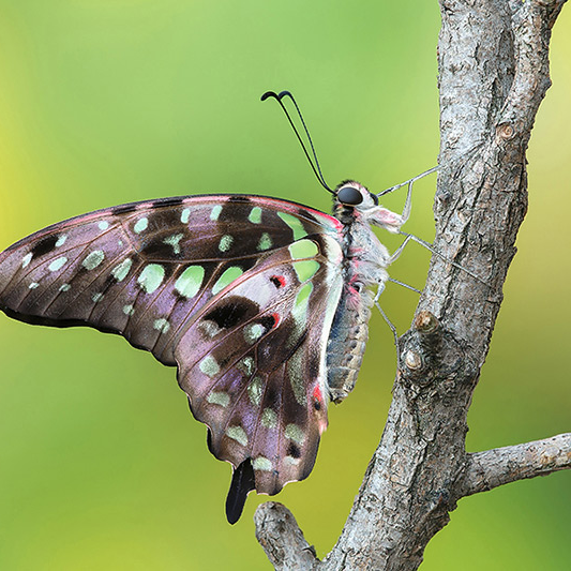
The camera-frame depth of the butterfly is 6.7 in.
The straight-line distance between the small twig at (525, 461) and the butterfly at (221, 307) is 1.9 in.
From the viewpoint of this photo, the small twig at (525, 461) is 5.9 in away.
